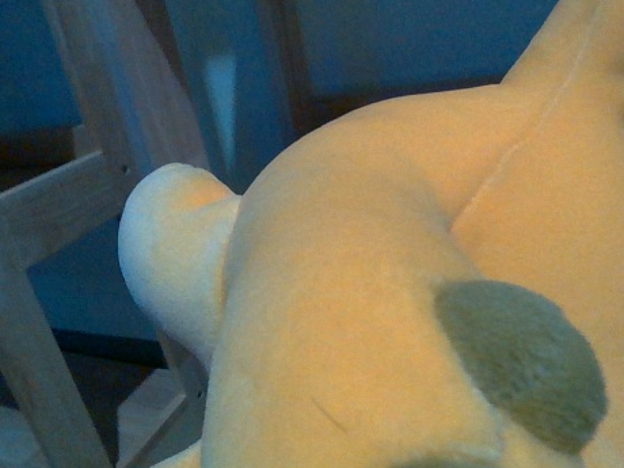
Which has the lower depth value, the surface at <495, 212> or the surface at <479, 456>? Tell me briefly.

The surface at <479, 456>, by the look of it.

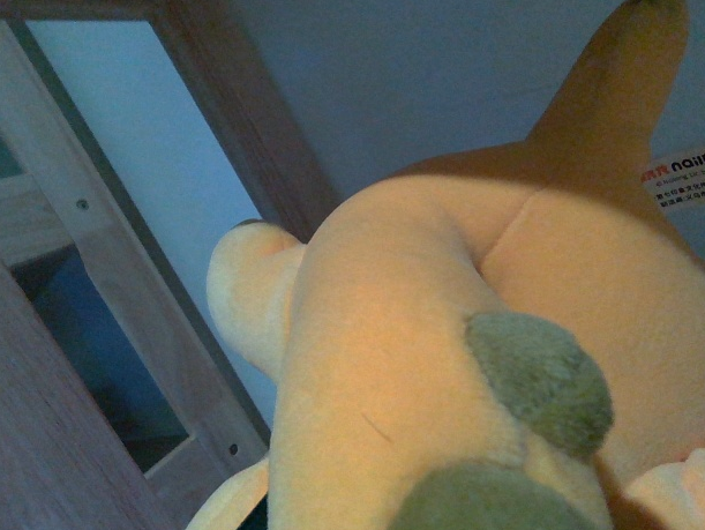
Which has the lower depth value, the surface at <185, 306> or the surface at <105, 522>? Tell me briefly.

The surface at <105, 522>, by the look of it.

